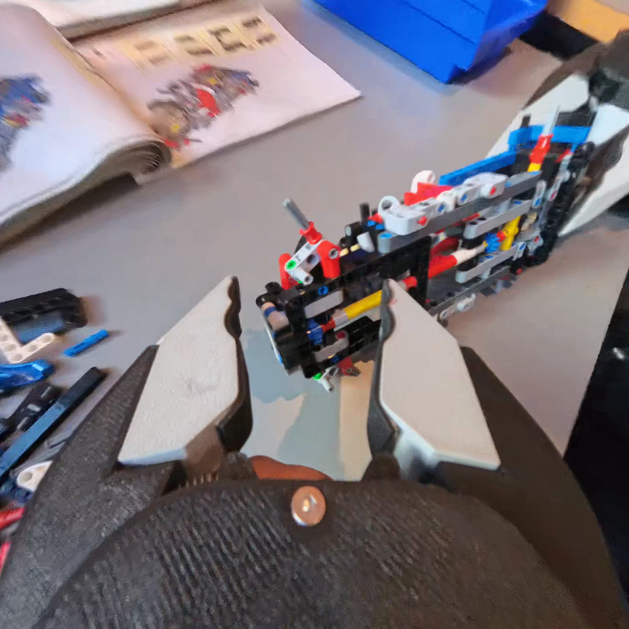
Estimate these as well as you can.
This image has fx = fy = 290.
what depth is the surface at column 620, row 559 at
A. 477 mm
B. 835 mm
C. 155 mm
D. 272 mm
D.
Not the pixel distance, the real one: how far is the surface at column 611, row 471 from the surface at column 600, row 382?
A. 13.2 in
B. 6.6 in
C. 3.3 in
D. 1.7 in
C.
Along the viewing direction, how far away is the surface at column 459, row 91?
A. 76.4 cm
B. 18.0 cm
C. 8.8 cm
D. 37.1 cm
D.
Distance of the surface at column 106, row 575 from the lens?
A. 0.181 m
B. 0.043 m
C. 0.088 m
B.
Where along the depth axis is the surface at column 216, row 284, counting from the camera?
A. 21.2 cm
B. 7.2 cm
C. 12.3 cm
A.
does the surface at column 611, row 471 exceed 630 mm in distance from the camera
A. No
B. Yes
A.
